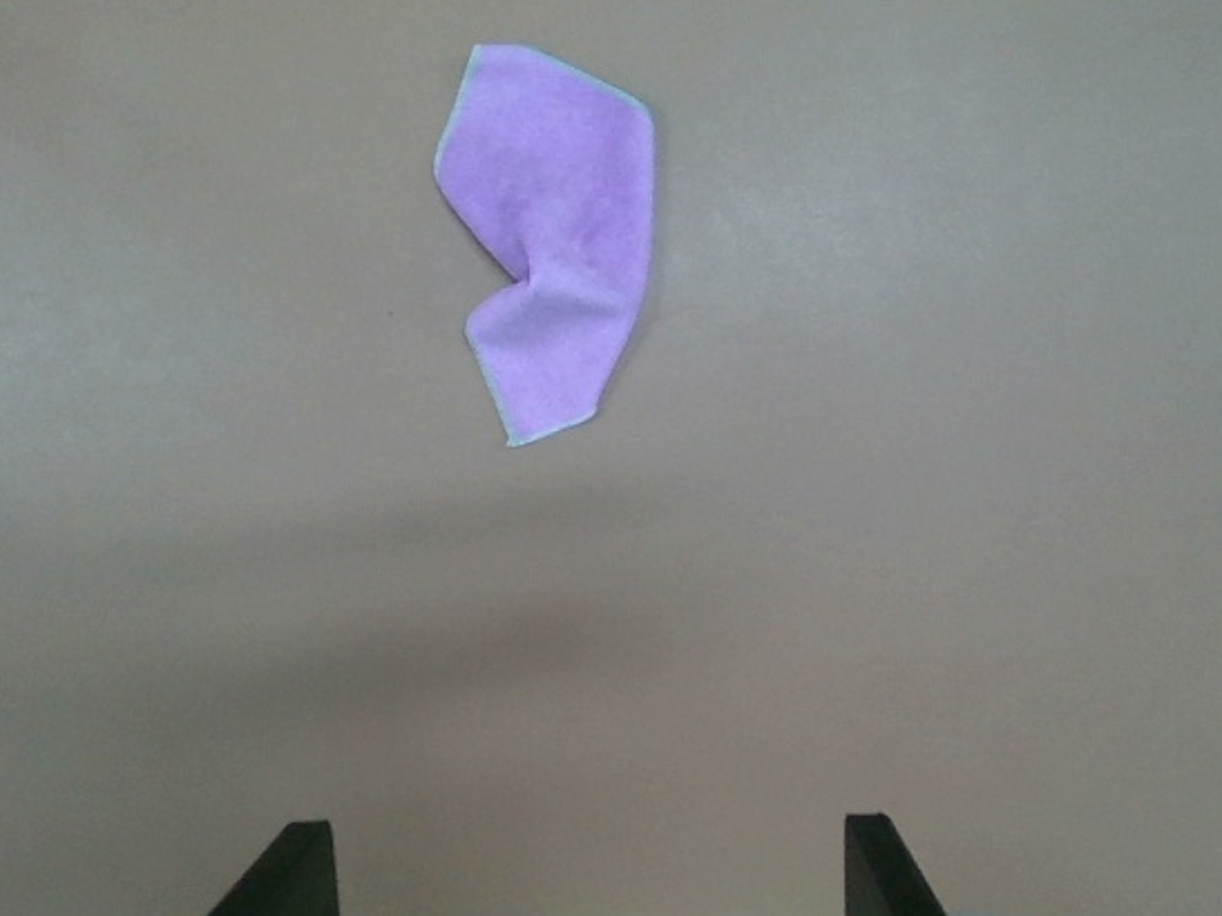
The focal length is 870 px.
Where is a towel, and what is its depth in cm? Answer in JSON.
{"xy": [550, 233], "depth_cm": 58.4}
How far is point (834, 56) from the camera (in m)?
0.57
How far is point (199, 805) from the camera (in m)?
0.67
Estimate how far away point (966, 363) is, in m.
0.61
